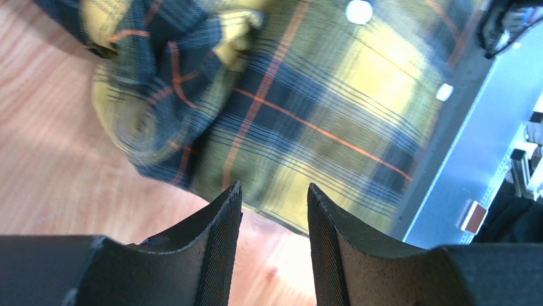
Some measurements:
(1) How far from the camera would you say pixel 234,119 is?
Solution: 6.6 inches
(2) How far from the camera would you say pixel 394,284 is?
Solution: 1.8 inches
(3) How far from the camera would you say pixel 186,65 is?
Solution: 5.7 inches
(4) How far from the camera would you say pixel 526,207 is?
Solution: 32.5 inches
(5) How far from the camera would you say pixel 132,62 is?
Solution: 4.9 inches
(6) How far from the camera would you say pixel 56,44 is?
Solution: 5.1 inches
